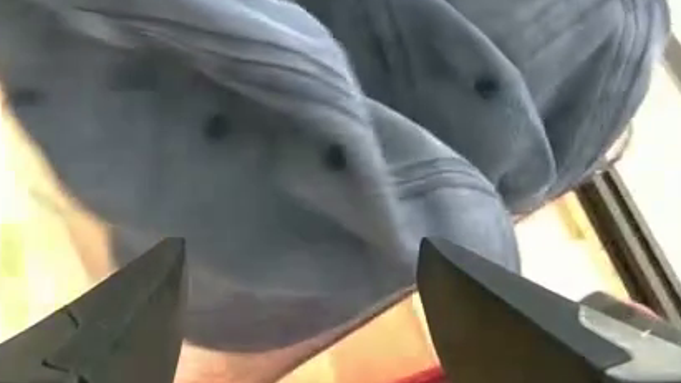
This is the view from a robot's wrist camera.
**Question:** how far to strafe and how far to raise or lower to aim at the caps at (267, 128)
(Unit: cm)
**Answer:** Left: 1.0 cm, up: 1.3 cm.

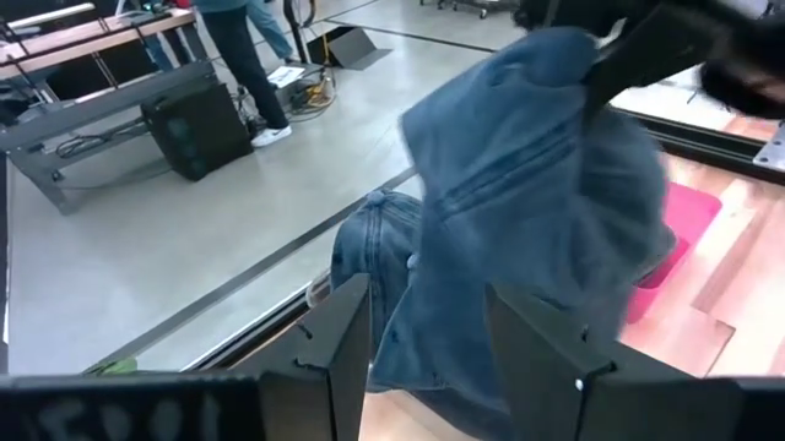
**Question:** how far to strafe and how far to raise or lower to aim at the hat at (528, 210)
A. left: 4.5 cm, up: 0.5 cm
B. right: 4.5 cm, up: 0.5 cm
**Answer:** B.

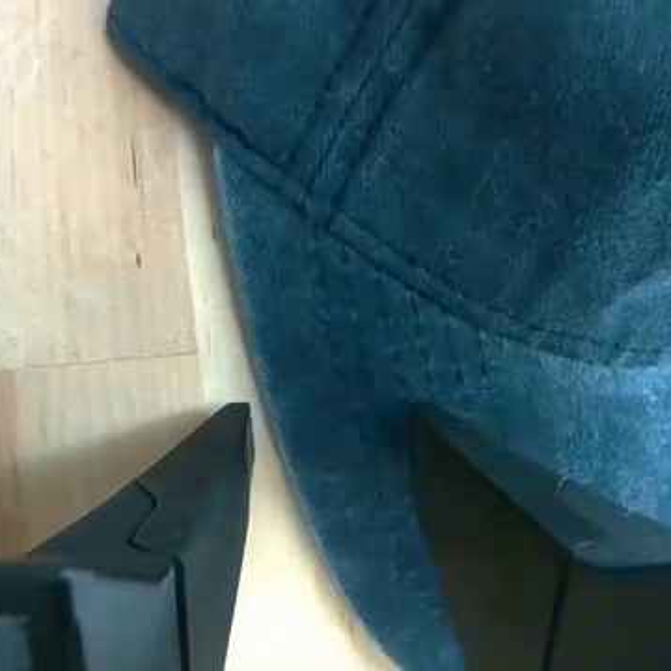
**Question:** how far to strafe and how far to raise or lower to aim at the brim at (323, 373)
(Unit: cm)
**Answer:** Left: 0.3 cm, up: 0.9 cm.

